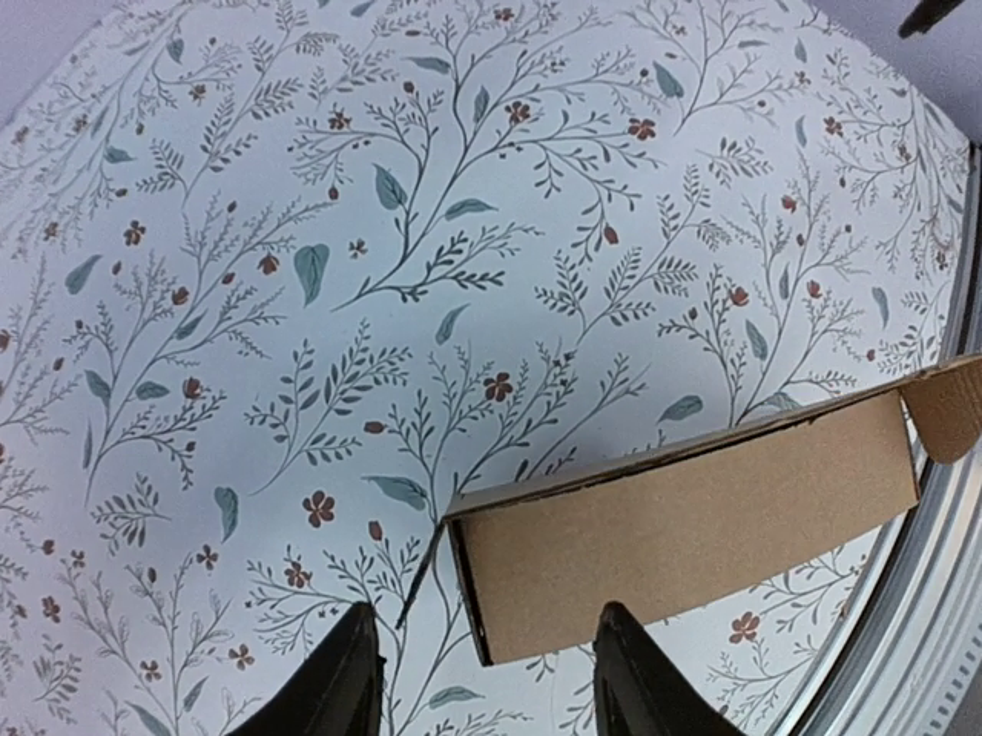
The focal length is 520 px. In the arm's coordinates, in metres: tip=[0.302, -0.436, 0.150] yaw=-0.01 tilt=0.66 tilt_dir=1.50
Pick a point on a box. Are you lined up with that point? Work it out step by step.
Box: at (666, 529)
Spot straight below the gripper: (479, 577)
Error right in the image ~ 0.058 m
Error up in the image ~ 0.013 m
Image right, in the arm's axes = (cos(yaw), sin(yaw)) = (cos(-0.01), sin(-0.01)) = (1.000, -0.010)
Image up, in the arm's axes = (-sin(yaw), cos(yaw)) = (0.010, 1.000)
Move = error right * image right + error up * image up = 0.058 * (1.000, -0.010) + 0.013 * (0.010, 1.000) = (0.058, 0.012) m
Target = tip + move = (0.302, -0.436) + (0.058, 0.012) = (0.360, -0.424) m
Length of the move = sqrt(0.058**2 + 0.012**2) = 0.059 m
Lined up (within 0.02 m)? 0.059 >= 0.02, so no
